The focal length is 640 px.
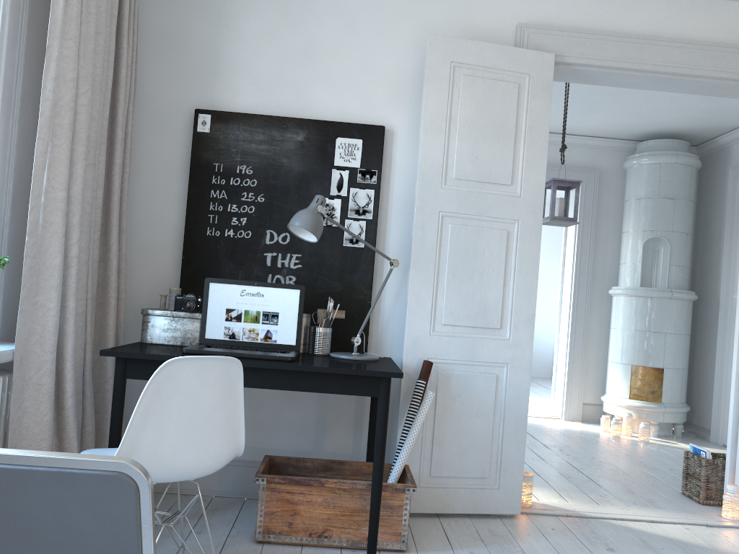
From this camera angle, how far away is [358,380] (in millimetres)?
2523

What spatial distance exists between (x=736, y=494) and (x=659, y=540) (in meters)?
0.71

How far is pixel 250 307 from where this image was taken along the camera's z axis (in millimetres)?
2845

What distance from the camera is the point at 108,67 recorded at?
9.26 ft

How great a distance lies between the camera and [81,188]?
8.22 feet

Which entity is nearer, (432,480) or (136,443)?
(136,443)

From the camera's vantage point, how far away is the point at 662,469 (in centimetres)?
451

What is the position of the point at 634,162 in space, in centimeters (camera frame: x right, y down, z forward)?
(250, -119, 602)

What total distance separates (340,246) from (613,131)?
4.01 meters

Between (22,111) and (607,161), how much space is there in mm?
5413

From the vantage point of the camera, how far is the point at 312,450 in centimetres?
323

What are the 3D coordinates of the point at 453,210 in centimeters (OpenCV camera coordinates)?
(41, -38, 313)

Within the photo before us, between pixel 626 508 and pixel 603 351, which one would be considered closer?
pixel 626 508

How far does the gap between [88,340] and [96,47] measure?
3.99ft

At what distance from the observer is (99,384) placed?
9.42 feet

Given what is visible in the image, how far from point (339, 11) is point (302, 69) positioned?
14.1 inches

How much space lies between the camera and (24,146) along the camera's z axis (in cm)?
261

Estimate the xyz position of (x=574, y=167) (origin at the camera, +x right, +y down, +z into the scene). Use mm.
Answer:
(2026, -1199, 6335)

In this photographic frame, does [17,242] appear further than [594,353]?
No

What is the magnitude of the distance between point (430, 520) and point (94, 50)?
2.54 m

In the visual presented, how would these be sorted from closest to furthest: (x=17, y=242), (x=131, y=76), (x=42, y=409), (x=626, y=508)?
1. (x=42, y=409)
2. (x=17, y=242)
3. (x=131, y=76)
4. (x=626, y=508)

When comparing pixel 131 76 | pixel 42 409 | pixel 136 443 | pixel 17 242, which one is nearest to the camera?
pixel 136 443

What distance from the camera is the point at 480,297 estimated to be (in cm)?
316
